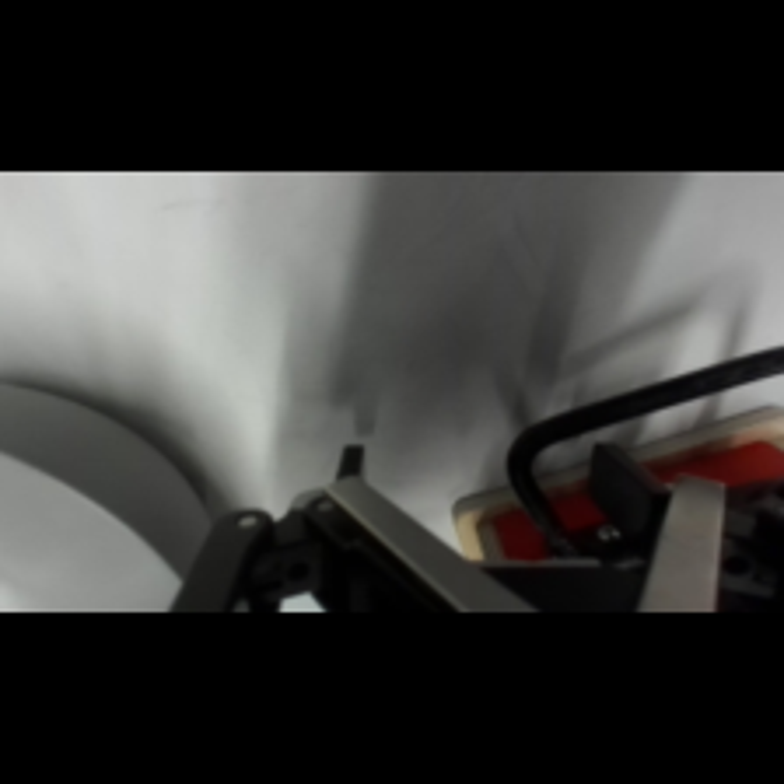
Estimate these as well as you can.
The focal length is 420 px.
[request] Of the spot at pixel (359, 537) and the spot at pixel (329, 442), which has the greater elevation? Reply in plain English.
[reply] It's the spot at pixel (359, 537).
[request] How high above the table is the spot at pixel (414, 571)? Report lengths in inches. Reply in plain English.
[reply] Its height is 3.9 inches.
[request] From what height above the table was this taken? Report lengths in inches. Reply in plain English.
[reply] The camera is at 6.3 inches.
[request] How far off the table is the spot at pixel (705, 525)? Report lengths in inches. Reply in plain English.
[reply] It's 3.6 inches up.
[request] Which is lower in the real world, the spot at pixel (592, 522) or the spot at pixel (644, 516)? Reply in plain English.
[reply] The spot at pixel (592, 522) is lower.
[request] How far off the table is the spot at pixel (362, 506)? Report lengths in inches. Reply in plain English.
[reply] It's 3.1 inches up.
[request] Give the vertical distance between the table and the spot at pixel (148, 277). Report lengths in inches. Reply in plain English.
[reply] It's 0.0 inches up.
